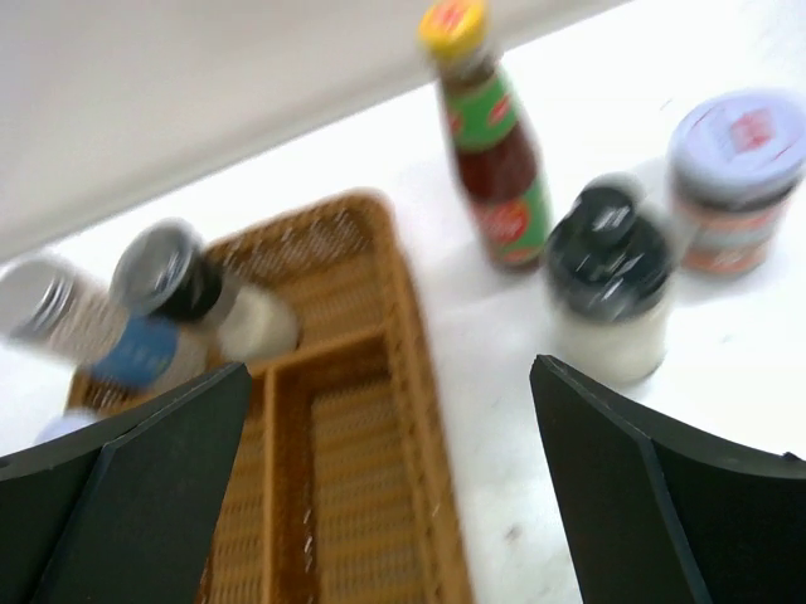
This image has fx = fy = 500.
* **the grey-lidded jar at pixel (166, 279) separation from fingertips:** 8 inches
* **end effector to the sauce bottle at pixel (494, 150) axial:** 6 inches
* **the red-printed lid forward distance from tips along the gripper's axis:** 5 inches
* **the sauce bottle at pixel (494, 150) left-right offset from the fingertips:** Right 2 inches
